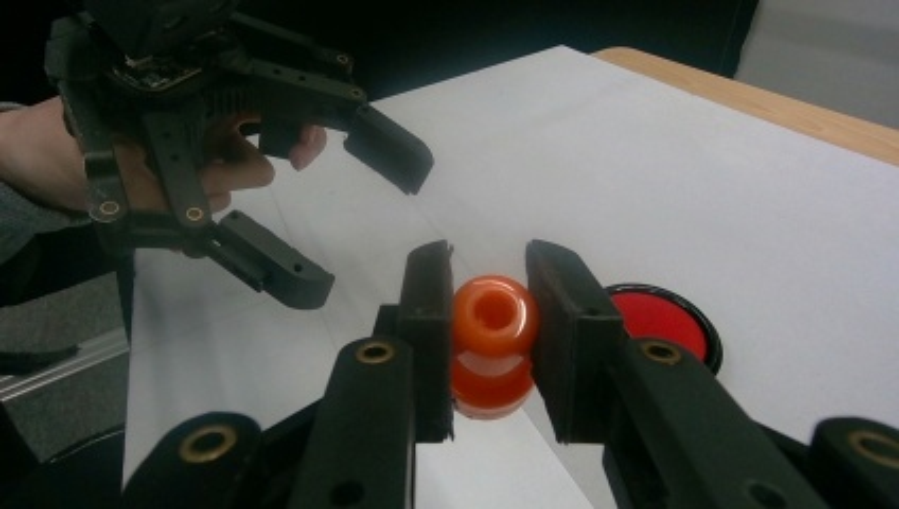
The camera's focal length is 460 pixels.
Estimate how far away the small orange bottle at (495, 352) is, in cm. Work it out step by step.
Physical size ≈ 2.9 cm
Edges: (495, 276), (495, 416)
Size in pixels = 416 − 276 = 140 px
Depth = focal length × physical size / size in pixels = 460 × 2.9 / 140 = 9.5 cm
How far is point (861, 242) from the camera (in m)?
0.264
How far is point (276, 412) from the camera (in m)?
0.226
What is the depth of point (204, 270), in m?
0.315
